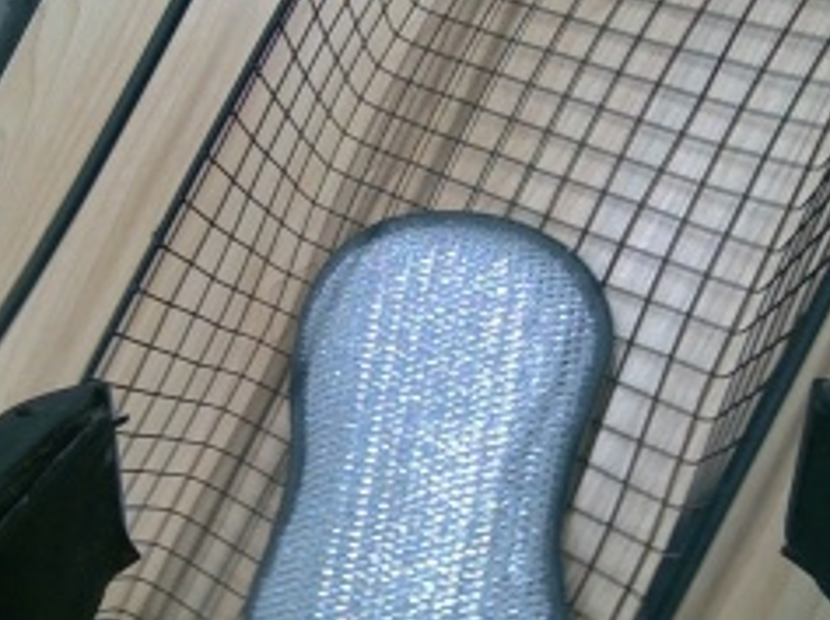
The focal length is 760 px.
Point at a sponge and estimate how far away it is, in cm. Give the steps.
Position in the image: (425, 513)
Edge pixels: (290, 486), (560, 523)
Span in the image = √((560 - 290)² + (523 - 486)²) = 273 px
True span ≈ 8.1 cm
Depth = focal length · true span / span in the image = 760 · 8.1 / 273 = 22.5 cm
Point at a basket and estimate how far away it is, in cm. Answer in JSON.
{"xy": [751, 425], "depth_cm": 13.8}
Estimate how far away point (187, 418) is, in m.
0.28
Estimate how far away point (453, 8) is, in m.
0.27
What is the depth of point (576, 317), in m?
0.22
